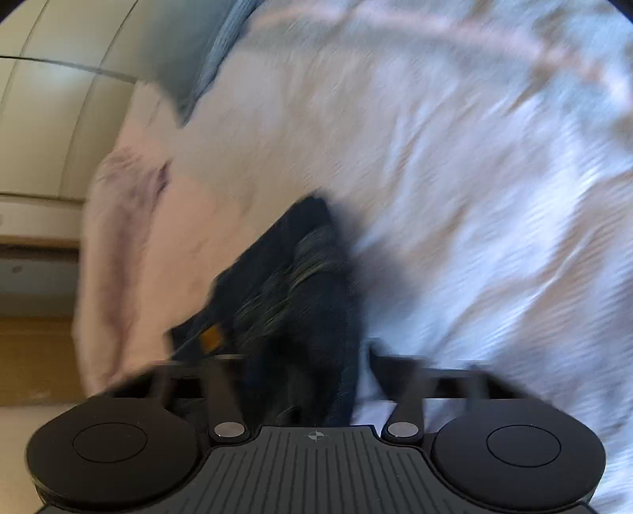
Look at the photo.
Give the depth of the grey-blue pillow near (190, 59) relative to the camera. Answer in a sentence. Answer: In this image, the depth of the grey-blue pillow near (190, 59) is roughly 328 millimeters.
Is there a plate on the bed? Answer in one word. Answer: No
What distance is there between the grey-blue pillow near (190, 59) and the spot near (474, 197)? Answer in a sentence. Answer: The direct distance between the grey-blue pillow near (190, 59) and the spot near (474, 197) works out to 435 millimeters.
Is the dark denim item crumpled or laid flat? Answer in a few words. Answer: Crumpled
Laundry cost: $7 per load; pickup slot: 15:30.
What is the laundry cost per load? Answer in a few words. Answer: $7 per load
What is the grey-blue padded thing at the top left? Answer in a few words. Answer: A pillow or cushion
